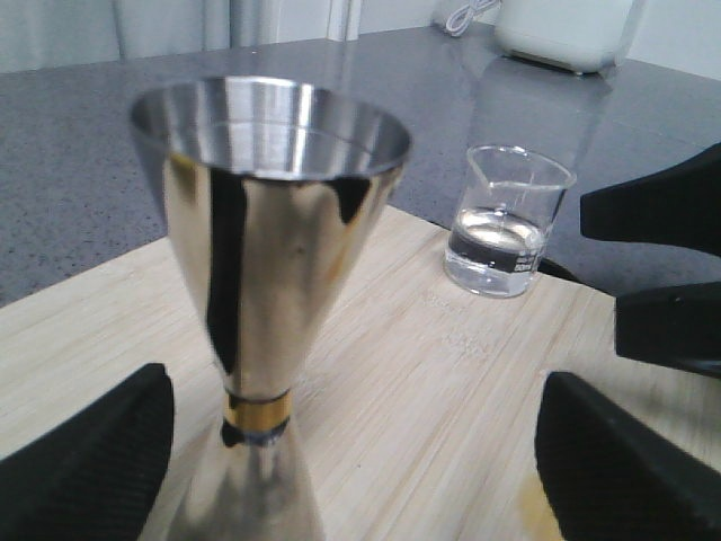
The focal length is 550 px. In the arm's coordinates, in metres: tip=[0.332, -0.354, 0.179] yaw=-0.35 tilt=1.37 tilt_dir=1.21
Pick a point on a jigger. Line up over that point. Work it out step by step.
Jigger: pixel (267, 283)
Going straight down, the gripper lands at: (359, 405)
Gap right in the image ~ -0.019 m
Gap up in the image ~ -0.012 m, after correcting for the viewing angle (in raw pixels, the point is above the landing spot)
Image right, in the arm's axes = (cos(yaw), sin(yaw)) = (cos(-0.35), sin(-0.35)) = (0.939, -0.343)
Image up, in the arm's axes = (-sin(yaw), cos(yaw)) = (0.343, 0.939)
Move = gap right * image right + gap up * image up = -0.019 * (0.939, -0.343) + (-0.012) * (0.343, 0.939) = (-0.022, -0.005) m
Goal = tip + move = (0.332, -0.354) + (-0.022, -0.005) = (0.310, -0.359) m
Length of the move = sqrt((-0.022)**2 + (-0.005)**2) = 0.023 m
Lined up before the move (within 0.02 m)? 0.023 >= 0.02, so no
